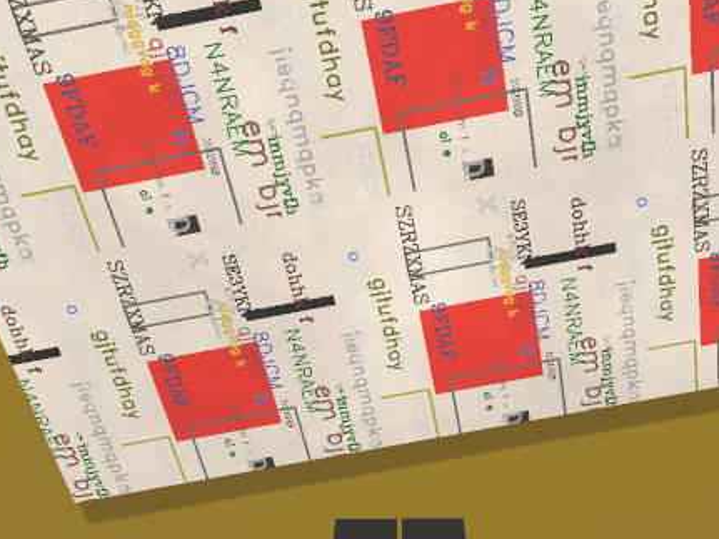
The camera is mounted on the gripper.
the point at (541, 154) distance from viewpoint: 17.2cm.
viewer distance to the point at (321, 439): 20.4cm.
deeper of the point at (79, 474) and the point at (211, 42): The point at (79, 474).
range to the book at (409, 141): 17.2cm.
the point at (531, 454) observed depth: 21.7cm.
